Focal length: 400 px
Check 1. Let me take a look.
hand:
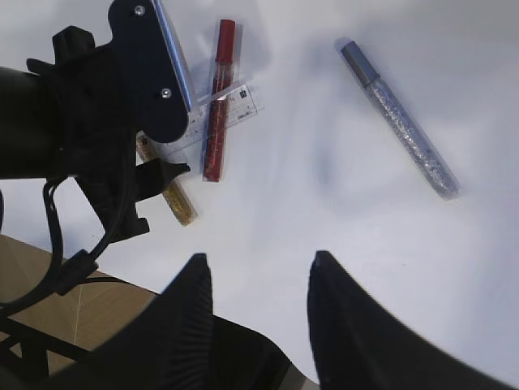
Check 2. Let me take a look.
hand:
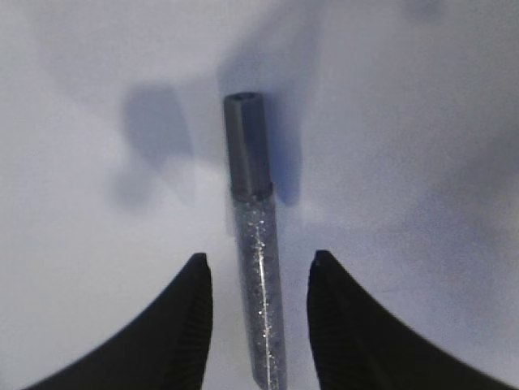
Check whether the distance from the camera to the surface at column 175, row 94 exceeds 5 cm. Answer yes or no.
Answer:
Yes
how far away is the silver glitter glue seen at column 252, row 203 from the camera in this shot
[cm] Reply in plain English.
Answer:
12.7 cm.
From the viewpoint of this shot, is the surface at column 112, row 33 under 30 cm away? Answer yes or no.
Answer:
Yes
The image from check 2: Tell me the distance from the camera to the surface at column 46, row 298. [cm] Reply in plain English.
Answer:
Roughly 16.2 cm.
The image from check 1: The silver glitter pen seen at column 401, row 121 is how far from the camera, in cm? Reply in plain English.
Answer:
Looks like 27.8 cm.
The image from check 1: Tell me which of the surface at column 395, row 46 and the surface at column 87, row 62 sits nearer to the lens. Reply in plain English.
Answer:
Should be the surface at column 87, row 62.
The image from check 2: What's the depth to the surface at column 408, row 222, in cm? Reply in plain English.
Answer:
13.8 cm, roughly.
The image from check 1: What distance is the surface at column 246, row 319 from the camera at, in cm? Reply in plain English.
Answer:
It's 34.9 cm away.
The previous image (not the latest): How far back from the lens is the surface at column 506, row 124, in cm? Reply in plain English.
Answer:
26.6 cm or so.
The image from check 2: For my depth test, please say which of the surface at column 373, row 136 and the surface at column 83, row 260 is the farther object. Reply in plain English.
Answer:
The surface at column 83, row 260 is deeper.
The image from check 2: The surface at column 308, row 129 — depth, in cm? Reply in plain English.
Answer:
12.6 cm from the camera.
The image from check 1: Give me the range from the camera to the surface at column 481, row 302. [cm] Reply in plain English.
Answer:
I'd estimate 28.3 cm.
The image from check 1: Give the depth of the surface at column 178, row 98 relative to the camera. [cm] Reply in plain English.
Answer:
It's roughly 19.6 cm from the lens.
